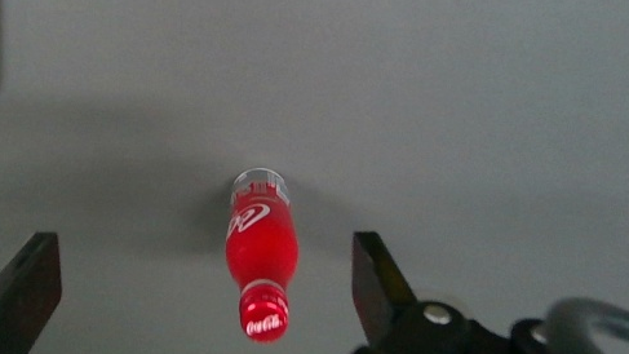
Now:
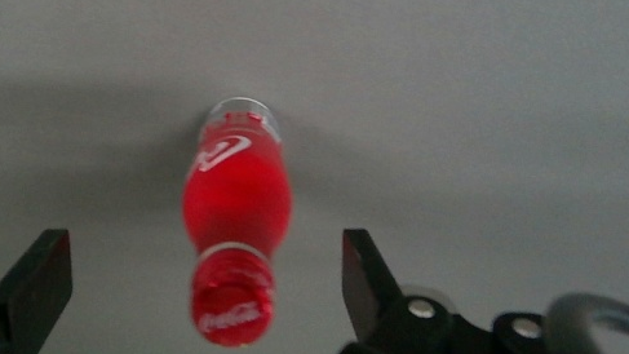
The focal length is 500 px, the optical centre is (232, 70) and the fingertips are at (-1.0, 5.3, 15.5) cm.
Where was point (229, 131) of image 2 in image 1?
[254, 199]
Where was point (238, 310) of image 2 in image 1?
[268, 320]
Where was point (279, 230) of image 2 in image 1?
[291, 269]
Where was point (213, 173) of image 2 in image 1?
[246, 233]
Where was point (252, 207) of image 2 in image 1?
[273, 255]
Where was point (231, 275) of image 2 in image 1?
[262, 300]
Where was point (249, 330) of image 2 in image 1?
[274, 332]
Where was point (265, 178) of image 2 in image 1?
[280, 234]
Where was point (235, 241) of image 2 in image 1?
[264, 278]
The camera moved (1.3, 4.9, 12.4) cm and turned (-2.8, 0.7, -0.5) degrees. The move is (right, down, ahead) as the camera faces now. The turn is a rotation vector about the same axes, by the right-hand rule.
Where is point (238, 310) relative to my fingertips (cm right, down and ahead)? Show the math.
Same point in image 1: (268, 320)
Lens distortion: small
Without the rotation = (268, 320) rotated by (2.8, -0.7, 0.5) degrees = (259, 290)
Parallax in x = 259 - 238 = 21 px
Pixels from centre = 259 - 232 = 27 px
Depth = (focal length * move right - pixels from centre * move ahead) / parallax = (500 * 1.3 - 27 * 12.4) / 21 = (650 - 334.8) / 21 = 315.2 / 21 = 15.0 cm
Right of the camera = (x - centre x) * depth / focal length = (238 - 232) * 15.0 / 500 = 0.2 cm
Down from the camera = (y - centre y) * depth / focal length = (310 - 70) * 15.0 / 500 = 7.2 cm
From the fingertips = (right, down, depth) - fingertips = (0.2, 7.2, 15.0) - (-1.0, 5.3, 15.5) = (1.2, 1.9, -0.5) cm
Between the fingers? no
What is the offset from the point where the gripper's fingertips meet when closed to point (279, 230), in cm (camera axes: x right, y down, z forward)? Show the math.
Same point in image 1: (291, 269)
Lens distortion: small, but the parallax is too slight for a reliable depth
Depth: about 20.5 cm
Right of the camera = (x - centre x) * depth / focal length = (279 - 232) * 20.5 / 500 = 1.9 cm
Down from the camera = (y - centre y) * depth / focal length = (230 - 70) * 20.5 / 500 = 6.6 cm
From the fingertips = (right, down, depth) - fingertips = (1.9, 6.6, 20.5) - (-1.0, 5.3, 15.5) = (2.9, 1.3, 5.0) cm
Between the fingers? no
